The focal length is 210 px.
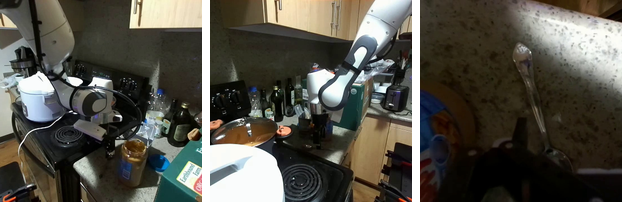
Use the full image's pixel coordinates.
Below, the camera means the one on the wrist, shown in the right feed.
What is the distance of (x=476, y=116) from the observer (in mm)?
231

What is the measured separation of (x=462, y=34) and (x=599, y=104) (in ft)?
0.512

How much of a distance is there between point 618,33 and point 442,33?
0.563 ft

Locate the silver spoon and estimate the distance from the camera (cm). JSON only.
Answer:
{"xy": [535, 101], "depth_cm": 21.7}

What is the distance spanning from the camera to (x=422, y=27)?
0.213 m

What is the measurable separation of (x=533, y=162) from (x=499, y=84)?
0.136 metres

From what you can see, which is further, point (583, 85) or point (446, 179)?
point (583, 85)

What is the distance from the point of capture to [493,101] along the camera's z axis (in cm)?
22.4

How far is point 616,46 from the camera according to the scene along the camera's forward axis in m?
0.195

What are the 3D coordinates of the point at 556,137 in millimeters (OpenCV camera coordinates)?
(40, 41, 227)

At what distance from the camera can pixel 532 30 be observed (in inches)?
7.85

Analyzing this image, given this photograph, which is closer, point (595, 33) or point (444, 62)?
point (595, 33)

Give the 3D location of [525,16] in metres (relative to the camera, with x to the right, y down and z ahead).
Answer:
(0.005, -0.080, 0.197)

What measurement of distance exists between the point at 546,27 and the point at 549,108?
8.2 centimetres

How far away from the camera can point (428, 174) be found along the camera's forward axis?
0.135 meters

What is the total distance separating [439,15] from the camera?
0.208m

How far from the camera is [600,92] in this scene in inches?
8.18

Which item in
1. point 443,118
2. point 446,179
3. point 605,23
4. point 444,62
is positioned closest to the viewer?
point 446,179
